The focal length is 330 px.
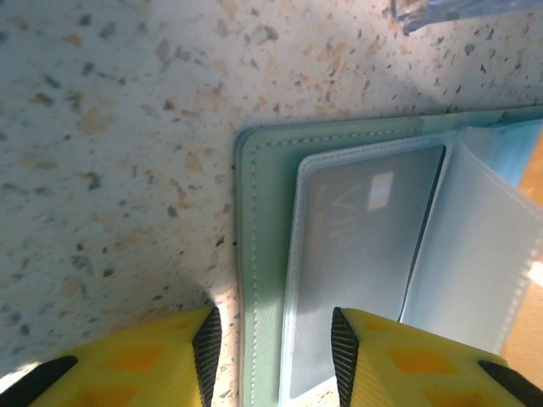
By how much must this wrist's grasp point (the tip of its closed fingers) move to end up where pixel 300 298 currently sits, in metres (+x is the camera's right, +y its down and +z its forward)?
(0.008, -0.005, 0.008)

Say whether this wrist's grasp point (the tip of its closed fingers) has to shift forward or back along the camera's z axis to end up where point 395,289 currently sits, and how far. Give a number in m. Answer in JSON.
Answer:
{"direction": "forward", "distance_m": 0.032}

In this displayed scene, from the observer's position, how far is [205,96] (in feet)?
0.218

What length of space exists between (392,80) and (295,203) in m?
0.043

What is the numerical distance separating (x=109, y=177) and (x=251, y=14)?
0.138 ft

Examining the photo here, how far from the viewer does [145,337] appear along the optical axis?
7.1 centimetres

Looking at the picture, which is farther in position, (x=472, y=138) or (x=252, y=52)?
(x=472, y=138)

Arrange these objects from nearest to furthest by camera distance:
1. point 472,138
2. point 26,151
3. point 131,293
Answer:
1. point 26,151
2. point 131,293
3. point 472,138

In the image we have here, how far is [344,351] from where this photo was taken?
0.080 metres

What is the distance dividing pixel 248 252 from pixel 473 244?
70 millimetres

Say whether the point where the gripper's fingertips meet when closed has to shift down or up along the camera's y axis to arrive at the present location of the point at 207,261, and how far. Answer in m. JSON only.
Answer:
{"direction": "up", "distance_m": 0.019}

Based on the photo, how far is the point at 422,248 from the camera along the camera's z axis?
0.400ft

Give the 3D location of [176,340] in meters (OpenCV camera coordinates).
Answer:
(-0.020, 0.029, 0.069)

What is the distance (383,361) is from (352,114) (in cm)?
5.9

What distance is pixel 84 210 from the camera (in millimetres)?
64

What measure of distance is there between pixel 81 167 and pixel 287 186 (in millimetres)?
46

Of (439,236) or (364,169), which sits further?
(439,236)

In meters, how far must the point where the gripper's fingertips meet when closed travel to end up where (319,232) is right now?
0.029

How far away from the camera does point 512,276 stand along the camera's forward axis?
0.296 feet

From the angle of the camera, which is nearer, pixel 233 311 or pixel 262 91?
pixel 262 91

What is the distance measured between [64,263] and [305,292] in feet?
0.213

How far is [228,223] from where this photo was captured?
0.270 ft

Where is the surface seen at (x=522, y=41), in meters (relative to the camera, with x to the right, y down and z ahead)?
(0.085, -0.055, 0.111)

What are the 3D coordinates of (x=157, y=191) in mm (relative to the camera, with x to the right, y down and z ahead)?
(-24, -2, 70)

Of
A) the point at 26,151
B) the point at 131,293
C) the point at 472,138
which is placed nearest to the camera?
the point at 26,151

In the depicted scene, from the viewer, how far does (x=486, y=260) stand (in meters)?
0.097

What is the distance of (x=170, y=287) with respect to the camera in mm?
82
